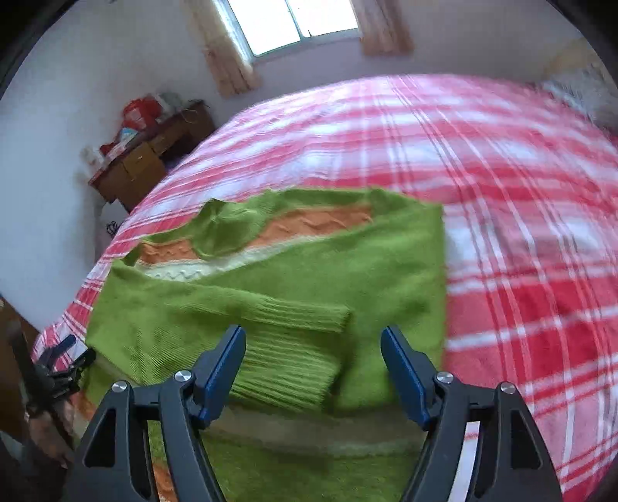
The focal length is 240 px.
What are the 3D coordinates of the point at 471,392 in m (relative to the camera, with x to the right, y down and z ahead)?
(0.059, 0.046, 0.064)

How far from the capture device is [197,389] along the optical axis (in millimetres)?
66

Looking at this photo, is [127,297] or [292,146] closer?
[127,297]

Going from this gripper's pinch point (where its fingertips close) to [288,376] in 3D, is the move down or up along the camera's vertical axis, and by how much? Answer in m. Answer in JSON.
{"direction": "down", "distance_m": 0.024}

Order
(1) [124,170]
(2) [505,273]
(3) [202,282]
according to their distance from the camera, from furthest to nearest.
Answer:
(1) [124,170] > (3) [202,282] > (2) [505,273]

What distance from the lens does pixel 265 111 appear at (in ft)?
2.527

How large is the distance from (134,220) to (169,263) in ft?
1.041

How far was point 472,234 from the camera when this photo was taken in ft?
0.540

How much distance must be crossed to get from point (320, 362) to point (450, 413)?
79mm

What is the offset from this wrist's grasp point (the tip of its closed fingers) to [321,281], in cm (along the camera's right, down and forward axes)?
(0.6, -2.6, 3.7)

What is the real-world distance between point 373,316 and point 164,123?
79.24 inches

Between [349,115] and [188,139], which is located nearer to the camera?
[349,115]

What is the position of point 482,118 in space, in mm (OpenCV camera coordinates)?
(327, -283, 298)

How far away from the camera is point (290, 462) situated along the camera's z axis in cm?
9.8

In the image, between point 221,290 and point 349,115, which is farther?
point 349,115

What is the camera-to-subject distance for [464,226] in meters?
0.173

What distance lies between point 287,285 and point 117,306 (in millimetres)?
245

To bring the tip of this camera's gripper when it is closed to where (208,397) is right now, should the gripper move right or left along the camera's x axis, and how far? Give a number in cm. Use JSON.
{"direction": "left", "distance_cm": 3.6}

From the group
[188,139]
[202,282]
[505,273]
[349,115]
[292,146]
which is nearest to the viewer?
[505,273]

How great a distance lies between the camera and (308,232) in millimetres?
205

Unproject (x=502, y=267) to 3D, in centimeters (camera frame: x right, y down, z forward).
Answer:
(14.5, 0.1, 13.8)

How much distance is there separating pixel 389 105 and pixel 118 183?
1688 millimetres

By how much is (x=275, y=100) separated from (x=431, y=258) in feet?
3.778

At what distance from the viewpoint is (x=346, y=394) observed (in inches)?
4.25

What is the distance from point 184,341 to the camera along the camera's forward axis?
0.544 feet

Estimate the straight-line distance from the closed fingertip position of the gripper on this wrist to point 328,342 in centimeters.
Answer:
1.0

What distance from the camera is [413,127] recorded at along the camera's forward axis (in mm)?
322
